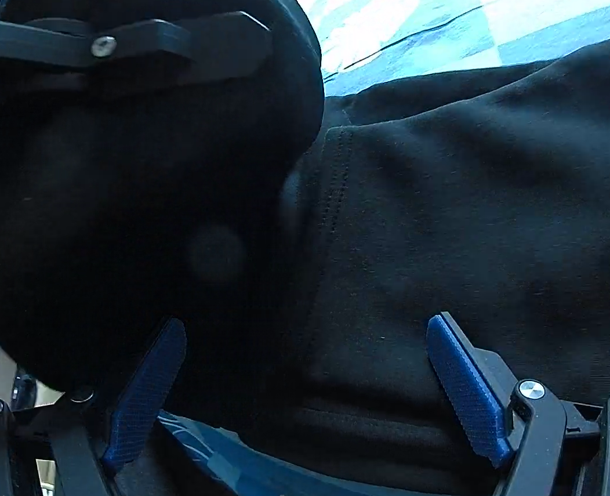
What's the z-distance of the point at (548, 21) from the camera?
14.8 cm
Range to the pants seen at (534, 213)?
10.4 cm
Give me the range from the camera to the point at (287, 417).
14.0 cm
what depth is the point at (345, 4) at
38.3 cm
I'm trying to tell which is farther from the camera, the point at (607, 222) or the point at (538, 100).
The point at (538, 100)
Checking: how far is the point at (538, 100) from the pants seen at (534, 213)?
5.2 cm
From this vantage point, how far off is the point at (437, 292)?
12.0 cm
